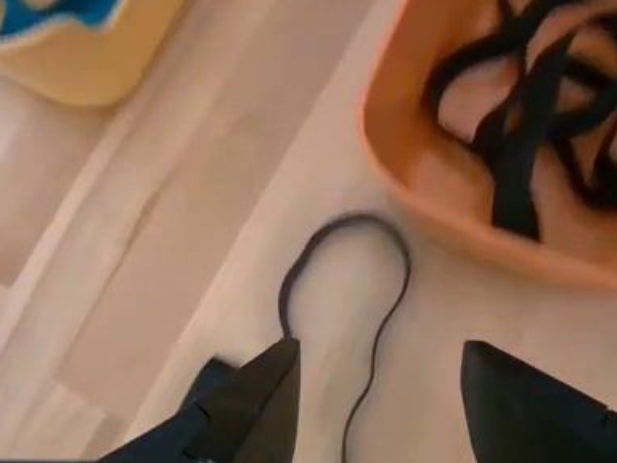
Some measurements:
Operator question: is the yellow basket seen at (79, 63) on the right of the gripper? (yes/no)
no
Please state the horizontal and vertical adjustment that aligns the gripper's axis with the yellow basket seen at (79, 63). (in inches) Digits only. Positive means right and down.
-4.6, -2.6
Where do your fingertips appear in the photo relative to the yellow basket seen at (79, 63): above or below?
below
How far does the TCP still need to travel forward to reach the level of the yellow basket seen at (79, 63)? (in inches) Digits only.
5.8
